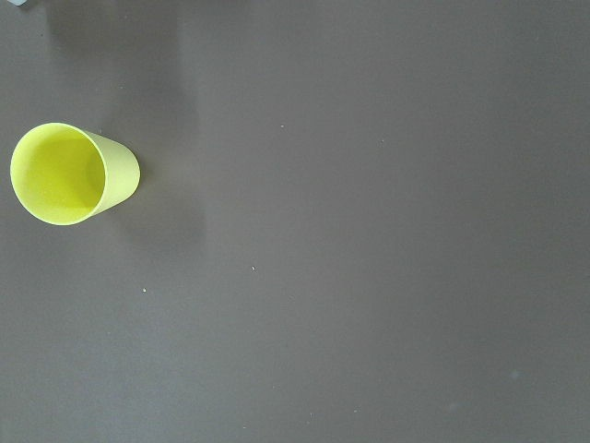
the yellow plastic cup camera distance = 362 mm
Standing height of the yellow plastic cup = 77 mm
